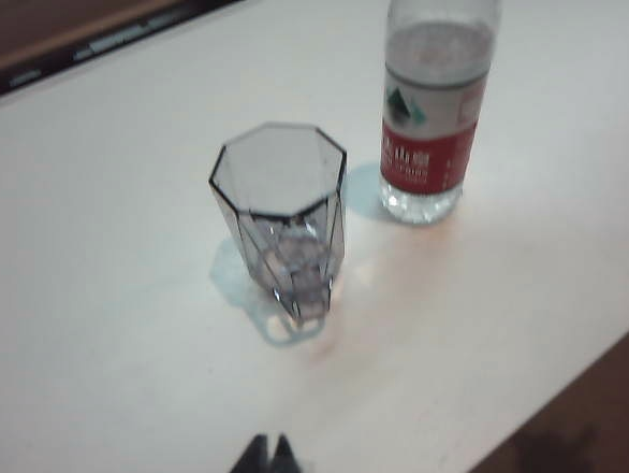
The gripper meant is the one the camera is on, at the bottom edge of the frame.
Q1. How close are the fingertips to the bottle at (439, 40), distance-wise? Report lengths in centimetres.
A1. 23.9

